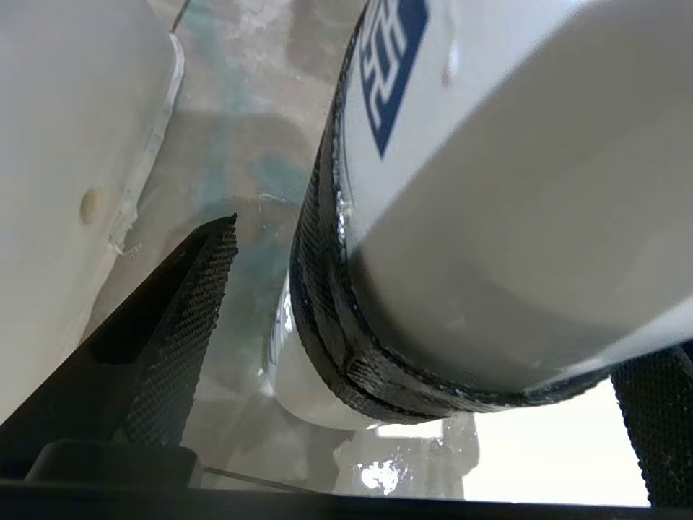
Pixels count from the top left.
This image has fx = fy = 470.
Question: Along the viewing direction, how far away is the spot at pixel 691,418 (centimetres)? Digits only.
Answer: 7.5

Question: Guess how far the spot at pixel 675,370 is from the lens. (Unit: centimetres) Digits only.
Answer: 8.0

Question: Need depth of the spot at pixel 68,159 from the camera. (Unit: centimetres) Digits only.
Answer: 19.7

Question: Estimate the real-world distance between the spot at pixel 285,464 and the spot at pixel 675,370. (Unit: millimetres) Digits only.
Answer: 195

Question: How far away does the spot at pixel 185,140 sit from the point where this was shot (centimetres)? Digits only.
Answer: 27.7

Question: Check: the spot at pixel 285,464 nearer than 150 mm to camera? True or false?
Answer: false

